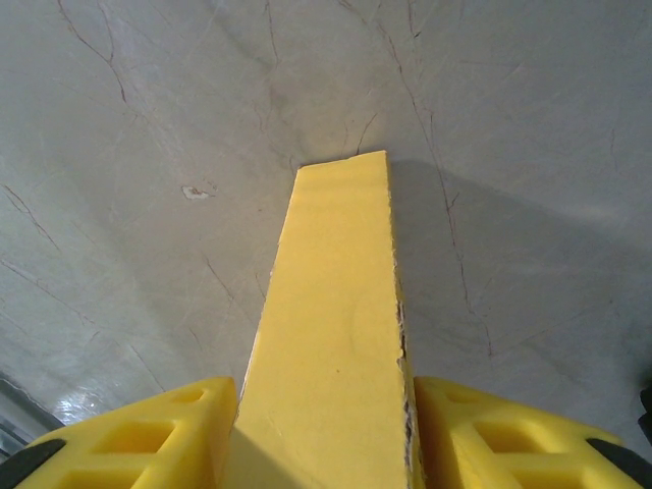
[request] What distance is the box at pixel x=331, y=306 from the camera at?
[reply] 8.6cm
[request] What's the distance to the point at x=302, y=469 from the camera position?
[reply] 6.2cm
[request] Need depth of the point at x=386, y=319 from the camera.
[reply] 8.0cm
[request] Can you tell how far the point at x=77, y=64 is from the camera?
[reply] 11.8cm
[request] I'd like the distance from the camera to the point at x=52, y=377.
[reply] 23.8cm
